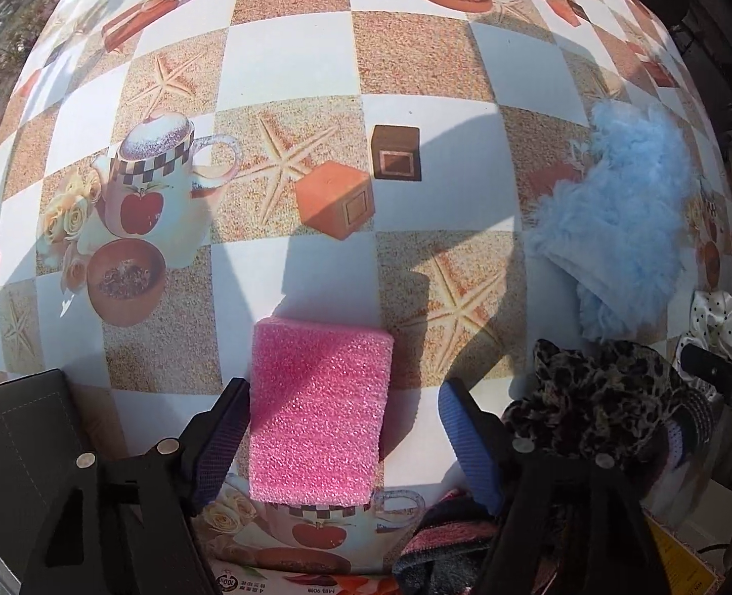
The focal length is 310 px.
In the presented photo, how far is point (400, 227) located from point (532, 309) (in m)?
0.07

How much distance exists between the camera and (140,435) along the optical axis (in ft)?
0.37

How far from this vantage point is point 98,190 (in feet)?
0.35

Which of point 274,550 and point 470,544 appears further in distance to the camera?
point 274,550

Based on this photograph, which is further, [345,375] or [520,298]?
[520,298]

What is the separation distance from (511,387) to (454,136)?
0.11 m

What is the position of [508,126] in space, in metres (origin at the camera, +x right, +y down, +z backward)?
(0.068, -0.080, -0.120)

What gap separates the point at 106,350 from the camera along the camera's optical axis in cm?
11.0

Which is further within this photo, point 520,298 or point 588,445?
point 520,298

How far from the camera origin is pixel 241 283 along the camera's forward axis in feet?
0.38

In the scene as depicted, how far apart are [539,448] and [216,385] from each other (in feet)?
0.44

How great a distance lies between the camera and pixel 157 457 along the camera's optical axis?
0.06 meters

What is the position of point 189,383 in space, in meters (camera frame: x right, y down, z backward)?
(-0.075, 0.037, -0.114)

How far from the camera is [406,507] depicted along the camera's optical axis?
123 millimetres

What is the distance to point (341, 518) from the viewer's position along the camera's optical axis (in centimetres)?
12.1

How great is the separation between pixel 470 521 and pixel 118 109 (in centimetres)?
26.5

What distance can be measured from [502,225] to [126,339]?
0.577ft

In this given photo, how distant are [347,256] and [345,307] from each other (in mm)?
19

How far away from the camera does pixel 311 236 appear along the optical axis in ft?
0.38

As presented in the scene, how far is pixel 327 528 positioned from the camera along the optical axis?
121 mm

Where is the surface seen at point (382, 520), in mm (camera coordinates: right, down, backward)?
(10, 108, -122)
